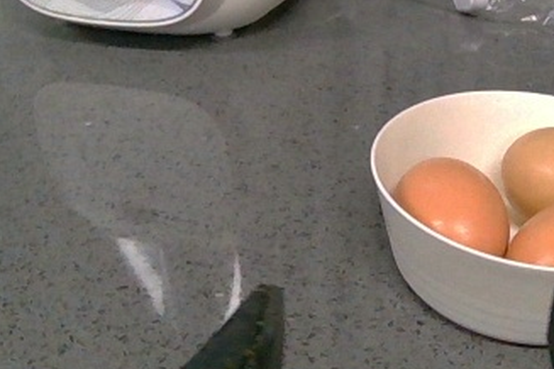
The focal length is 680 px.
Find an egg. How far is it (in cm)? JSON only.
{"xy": [441, 192], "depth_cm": 23.8}
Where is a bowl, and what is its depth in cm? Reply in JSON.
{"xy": [493, 297], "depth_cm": 21.0}
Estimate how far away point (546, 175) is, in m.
0.260
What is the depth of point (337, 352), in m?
0.226
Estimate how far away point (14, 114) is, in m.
0.370
